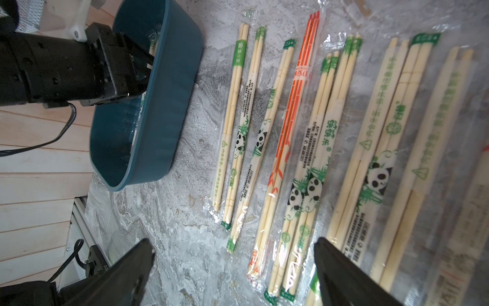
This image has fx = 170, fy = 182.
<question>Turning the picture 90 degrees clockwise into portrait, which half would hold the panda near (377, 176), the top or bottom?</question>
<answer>Bottom.</answer>
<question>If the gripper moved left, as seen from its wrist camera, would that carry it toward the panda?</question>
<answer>No.</answer>
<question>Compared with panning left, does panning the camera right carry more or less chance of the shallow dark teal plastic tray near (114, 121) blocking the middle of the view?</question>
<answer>Less.</answer>
